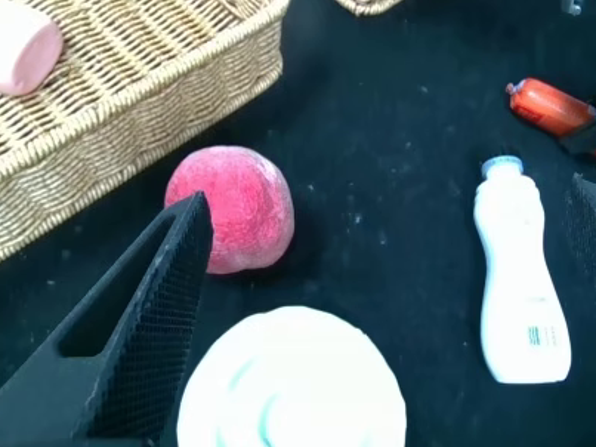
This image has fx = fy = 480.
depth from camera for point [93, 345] ~8.1 cm
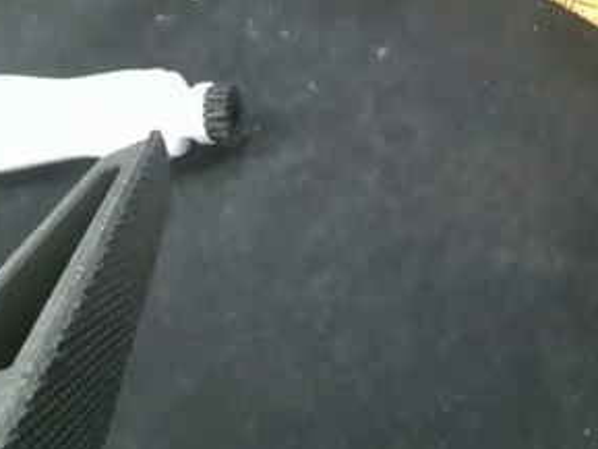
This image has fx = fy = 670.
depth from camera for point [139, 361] ~27.6 cm
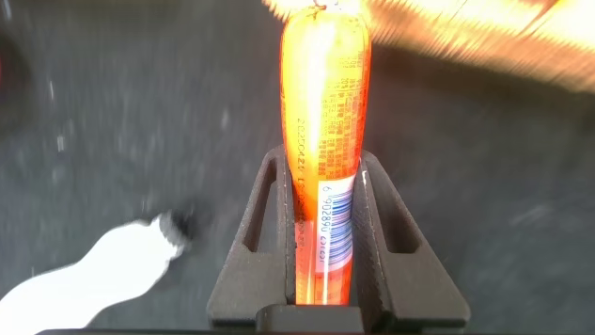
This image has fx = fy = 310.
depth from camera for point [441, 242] ~22.0 cm
